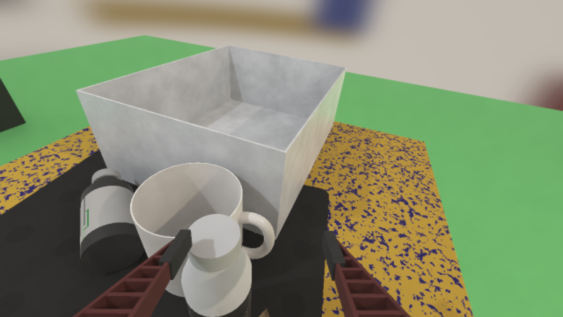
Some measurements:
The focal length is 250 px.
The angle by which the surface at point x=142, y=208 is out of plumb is 0 deg.
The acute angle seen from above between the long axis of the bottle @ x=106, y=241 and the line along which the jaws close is 58 deg.
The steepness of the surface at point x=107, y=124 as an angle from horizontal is 90 deg.
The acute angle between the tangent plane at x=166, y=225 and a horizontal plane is 89 deg.
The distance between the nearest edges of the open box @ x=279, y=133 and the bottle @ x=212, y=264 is 8 cm.
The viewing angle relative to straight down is 55 deg.
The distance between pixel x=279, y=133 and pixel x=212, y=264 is 37 cm.
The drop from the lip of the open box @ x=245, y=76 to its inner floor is 12 cm.
